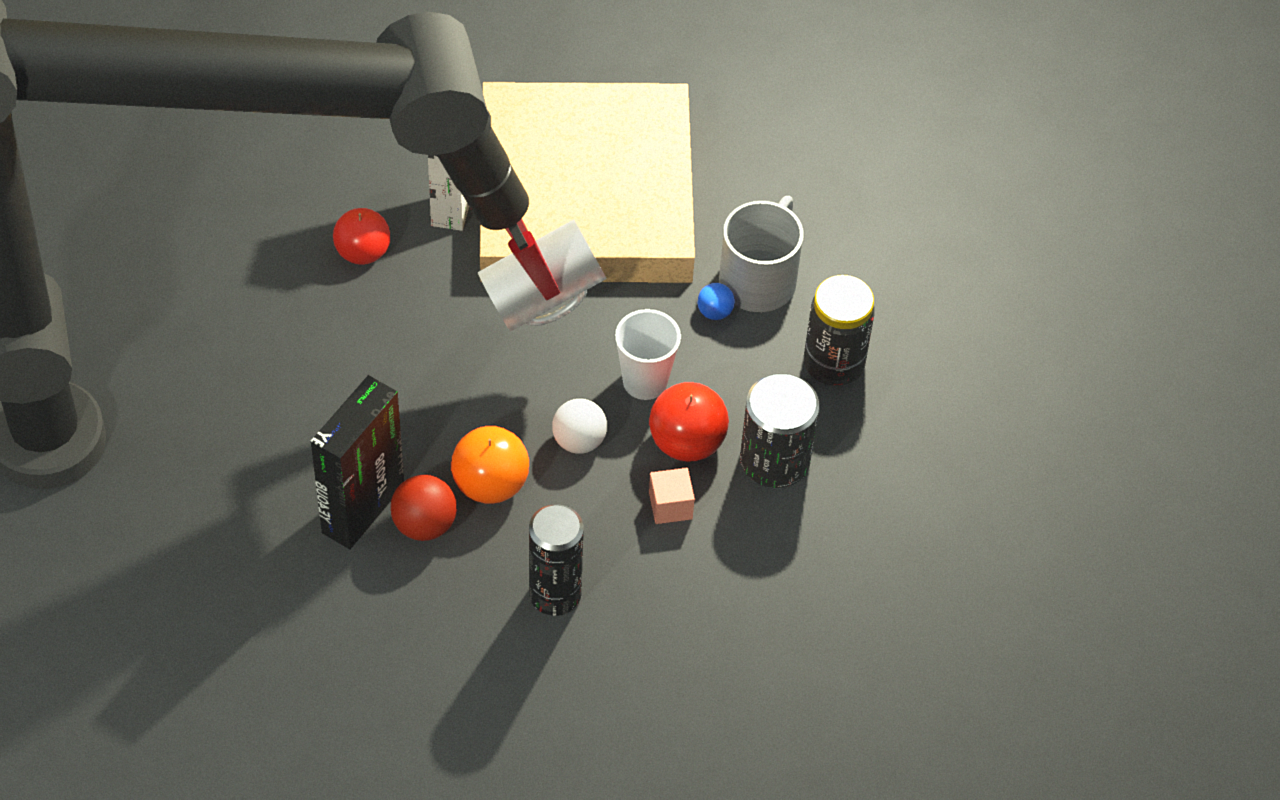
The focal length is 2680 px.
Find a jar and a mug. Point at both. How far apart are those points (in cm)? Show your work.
Jar: at (839, 330), depth ≈ 278.0 cm
Mug: at (761, 254), depth ≈ 295.5 cm
Offset in the image plane ≈ 11.5 cm
Depth offset = 295.5 - 278.0 = 17.5 cm
Total distance = √(offset in the image plane² + depth offset²) = √(11.5² + 17.5²) = 20.9 cm
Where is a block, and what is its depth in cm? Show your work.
Position in the image: (671, 496)
Edge pixels: (668, 470), (674, 521)
Apparent span = √((674 - 668)² + (521 - 470)²) = 51 px
True span ≈ 5.2 cm
Distance = focal length · true span / apparent span = 2680 · 5.2 / 51 = 273.3 cm
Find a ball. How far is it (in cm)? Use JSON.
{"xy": [715, 301], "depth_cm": 287.6}
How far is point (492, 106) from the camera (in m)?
3.007
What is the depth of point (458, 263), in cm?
293.8
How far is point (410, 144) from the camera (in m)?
2.493
